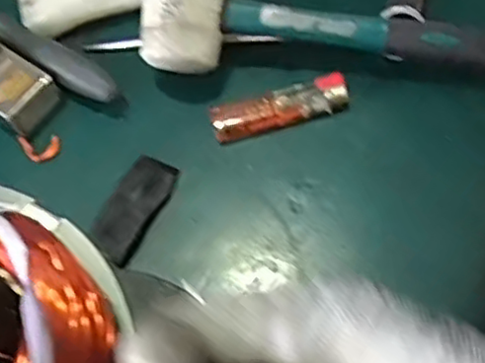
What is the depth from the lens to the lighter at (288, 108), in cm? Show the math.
Opposite edges: (213, 129), (348, 88)
Physical size across the line of sight: about 8.8 cm
Size in pixels = sqrt((348 - 213)^2 + (129 - 88)^2) = 141 px
Focal length: about 650 px
Depth = focal length * physical size / size in pixels = 650 * 8.8 / 141 = 40.6 cm
